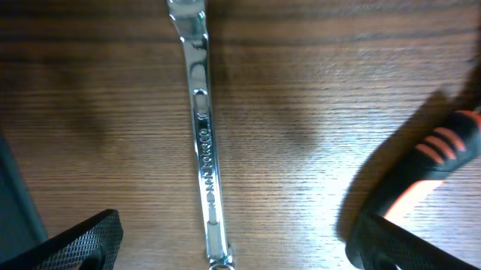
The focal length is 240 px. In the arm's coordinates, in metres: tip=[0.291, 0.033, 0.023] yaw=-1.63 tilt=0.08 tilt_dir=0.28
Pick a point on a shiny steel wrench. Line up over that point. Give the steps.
Shiny steel wrench: pixel (186, 11)
Spot straight below the gripper: (240, 178)
Error right in the picture ≈ -0.022 m
Error up in the picture ≈ 0.078 m
Picture right, in the arm's axes = (cos(yaw), sin(yaw)) = (cos(-1.63), sin(-1.63)) = (-0.059, -0.998)
Picture up, in the arm's axes = (-sin(yaw), cos(yaw)) = (0.998, -0.059)
Move = error right × picture right + error up × picture up = -0.022 × (-0.059, -0.998) + 0.078 × (0.998, -0.059) = (0.079, 0.017) m
New position = tip + move = (0.291, 0.033) + (0.079, 0.017) = (0.370, 0.050) m
Length of the move = √(0.079² + 0.017²) = 0.081 m
Lined up before the move (within 0.02 m)? 0.081 ≥ 0.02, so no
